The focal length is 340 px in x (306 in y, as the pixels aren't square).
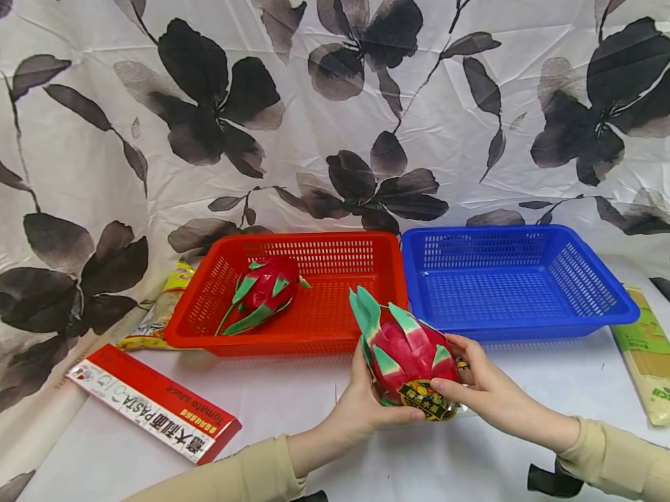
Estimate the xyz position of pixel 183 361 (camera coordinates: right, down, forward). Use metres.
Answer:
(-0.244, 0.203, 0.606)

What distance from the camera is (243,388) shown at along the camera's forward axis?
1.815ft

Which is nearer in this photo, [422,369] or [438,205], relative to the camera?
[422,369]

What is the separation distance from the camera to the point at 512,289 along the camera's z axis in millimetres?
640

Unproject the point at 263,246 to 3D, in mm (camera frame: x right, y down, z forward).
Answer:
(-142, -10, 728)

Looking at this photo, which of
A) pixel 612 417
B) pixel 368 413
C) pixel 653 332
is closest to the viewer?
pixel 368 413

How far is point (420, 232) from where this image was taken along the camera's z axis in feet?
2.19

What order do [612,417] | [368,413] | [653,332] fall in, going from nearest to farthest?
[368,413]
[612,417]
[653,332]

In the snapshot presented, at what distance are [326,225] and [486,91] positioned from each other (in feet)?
1.35

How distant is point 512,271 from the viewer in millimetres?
676

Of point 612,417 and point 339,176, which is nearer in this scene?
point 612,417

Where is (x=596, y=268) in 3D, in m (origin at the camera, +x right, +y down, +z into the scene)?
(0.461, 0.034, 0.538)

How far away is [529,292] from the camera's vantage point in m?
0.63

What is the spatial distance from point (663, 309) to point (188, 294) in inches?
34.30

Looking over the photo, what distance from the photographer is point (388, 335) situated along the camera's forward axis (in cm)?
38.4

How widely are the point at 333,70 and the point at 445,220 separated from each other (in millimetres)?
349

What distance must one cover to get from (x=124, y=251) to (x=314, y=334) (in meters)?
0.34

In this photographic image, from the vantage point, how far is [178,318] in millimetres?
545

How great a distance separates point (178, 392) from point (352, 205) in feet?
1.45

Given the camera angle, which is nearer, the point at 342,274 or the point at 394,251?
the point at 394,251

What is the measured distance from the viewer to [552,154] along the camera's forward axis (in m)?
0.52

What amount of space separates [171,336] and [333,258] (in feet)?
1.02

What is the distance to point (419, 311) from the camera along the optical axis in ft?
1.66
